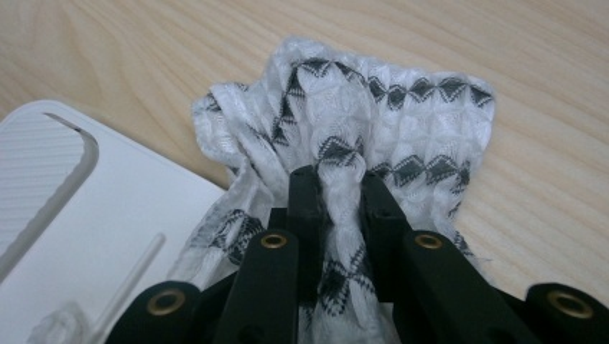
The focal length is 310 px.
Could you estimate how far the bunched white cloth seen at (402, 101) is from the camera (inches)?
4.1 inches, roughly.
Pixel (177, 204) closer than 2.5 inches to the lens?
No
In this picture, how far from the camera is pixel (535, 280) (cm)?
I'd say 10.7 centimetres.
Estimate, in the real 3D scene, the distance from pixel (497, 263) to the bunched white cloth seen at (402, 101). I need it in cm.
6.7 centimetres or so.
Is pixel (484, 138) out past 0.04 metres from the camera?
Yes
